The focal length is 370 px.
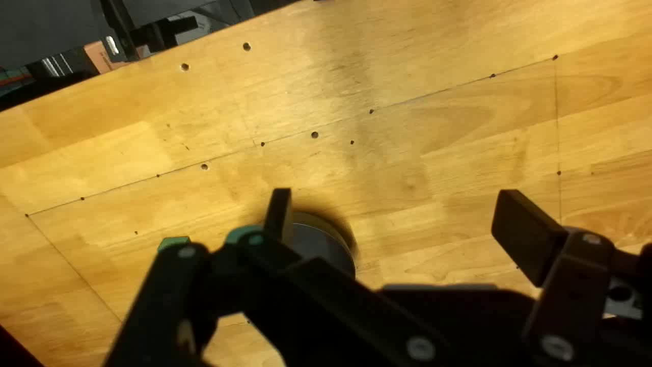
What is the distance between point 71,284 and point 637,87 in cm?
78.7

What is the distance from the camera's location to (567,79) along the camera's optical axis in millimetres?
402

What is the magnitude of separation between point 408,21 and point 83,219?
487 mm

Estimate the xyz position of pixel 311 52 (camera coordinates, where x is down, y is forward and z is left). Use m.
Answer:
(-0.142, 0.401, 0.017)

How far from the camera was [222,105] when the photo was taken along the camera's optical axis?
43.2 centimetres

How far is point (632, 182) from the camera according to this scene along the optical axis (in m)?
0.455

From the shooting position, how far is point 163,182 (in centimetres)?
48.1

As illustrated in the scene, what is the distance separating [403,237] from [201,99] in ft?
1.017

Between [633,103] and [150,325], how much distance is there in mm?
512

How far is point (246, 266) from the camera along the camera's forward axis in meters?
0.108

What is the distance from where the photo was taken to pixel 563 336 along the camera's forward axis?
69 millimetres

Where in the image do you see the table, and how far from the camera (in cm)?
(433, 127), 43.3 cm

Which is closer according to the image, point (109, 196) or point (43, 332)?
point (109, 196)

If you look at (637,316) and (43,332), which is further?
(43,332)

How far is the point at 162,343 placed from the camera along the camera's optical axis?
76 millimetres

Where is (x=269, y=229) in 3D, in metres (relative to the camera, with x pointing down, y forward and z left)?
(0.015, 0.124, 0.020)

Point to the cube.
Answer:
(173,241)

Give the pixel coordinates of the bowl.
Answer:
(321, 247)

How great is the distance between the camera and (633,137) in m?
0.429

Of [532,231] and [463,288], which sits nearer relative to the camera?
[463,288]
